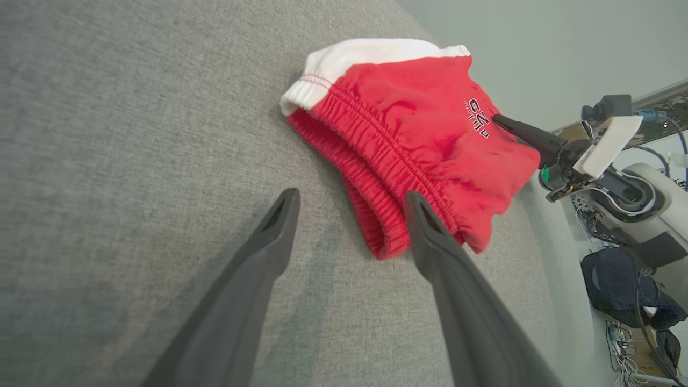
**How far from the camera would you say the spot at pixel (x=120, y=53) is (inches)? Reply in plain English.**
The spot at pixel (x=120, y=53) lies at roughly 3.4 in from the camera.

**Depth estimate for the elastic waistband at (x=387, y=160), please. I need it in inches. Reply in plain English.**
Relative to the camera, the elastic waistband at (x=387, y=160) sits at a depth of 4.9 in.

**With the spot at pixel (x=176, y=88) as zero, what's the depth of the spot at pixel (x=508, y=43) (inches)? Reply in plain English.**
The additional distance from the camera to the spot at pixel (x=508, y=43), beyond the spot at pixel (x=176, y=88), is 22.2 in.

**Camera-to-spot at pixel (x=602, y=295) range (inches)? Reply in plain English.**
The distance from the camera to the spot at pixel (x=602, y=295) is 65.5 in.

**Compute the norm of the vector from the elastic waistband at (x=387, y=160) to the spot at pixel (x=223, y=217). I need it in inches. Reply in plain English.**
The elastic waistband at (x=387, y=160) and the spot at pixel (x=223, y=217) sit about 2.9 in from each other.

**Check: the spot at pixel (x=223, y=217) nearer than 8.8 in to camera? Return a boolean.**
true

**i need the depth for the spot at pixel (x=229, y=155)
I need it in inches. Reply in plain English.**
Looking through the camera, the spot at pixel (x=229, y=155) is about 4.0 in away.

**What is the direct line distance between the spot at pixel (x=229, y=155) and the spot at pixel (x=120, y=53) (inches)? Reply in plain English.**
The estimated distance from the spot at pixel (x=120, y=53) to the spot at pixel (x=229, y=155) is 1.9 in.

